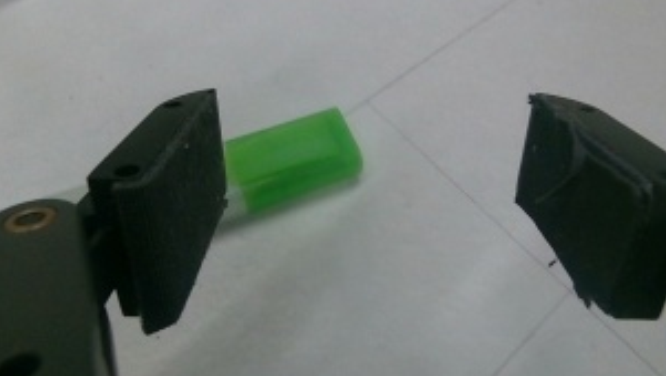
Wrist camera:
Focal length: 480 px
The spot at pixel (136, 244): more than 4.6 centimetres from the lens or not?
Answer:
yes
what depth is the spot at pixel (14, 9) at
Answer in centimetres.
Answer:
Looking through the camera, the spot at pixel (14, 9) is about 19.4 centimetres away.
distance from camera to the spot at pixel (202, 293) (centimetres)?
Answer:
Looking through the camera, the spot at pixel (202, 293) is about 14.6 centimetres away.
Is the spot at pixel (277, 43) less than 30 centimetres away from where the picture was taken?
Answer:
yes
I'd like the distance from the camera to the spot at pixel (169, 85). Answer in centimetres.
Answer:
The spot at pixel (169, 85) is at a depth of 18.0 centimetres.
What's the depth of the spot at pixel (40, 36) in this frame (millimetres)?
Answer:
Relative to the camera, the spot at pixel (40, 36) sits at a depth of 189 millimetres.
